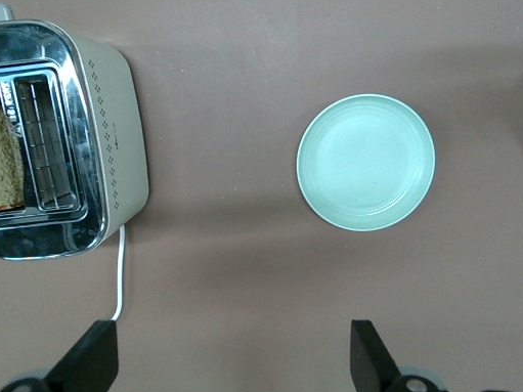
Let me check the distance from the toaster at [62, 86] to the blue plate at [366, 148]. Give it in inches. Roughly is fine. Best guess: 16 in.
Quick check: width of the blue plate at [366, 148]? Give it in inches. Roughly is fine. About 8 in.
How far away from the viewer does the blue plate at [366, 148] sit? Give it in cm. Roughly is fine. 58 cm or so.
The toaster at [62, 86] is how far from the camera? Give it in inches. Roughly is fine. Approximately 16 in.
